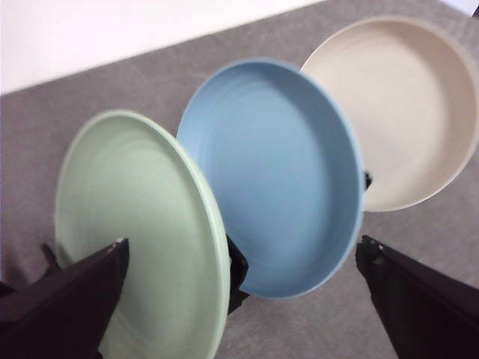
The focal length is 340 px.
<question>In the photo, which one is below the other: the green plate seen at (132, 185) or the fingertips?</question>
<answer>The fingertips appear below the green plate seen at (132, 185) in the photo.</answer>
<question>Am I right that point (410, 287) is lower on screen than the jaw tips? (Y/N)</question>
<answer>Y.</answer>
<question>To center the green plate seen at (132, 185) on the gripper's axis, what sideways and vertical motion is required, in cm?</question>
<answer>It's 8.5 cm left and 2.2 cm down.</answer>
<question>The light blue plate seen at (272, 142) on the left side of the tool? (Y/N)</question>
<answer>N</answer>
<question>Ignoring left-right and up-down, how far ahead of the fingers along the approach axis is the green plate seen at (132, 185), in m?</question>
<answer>About 0.125 m, forward only.</answer>
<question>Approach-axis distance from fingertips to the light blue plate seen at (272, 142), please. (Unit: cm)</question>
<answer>Approx. 17.7 cm.</answer>
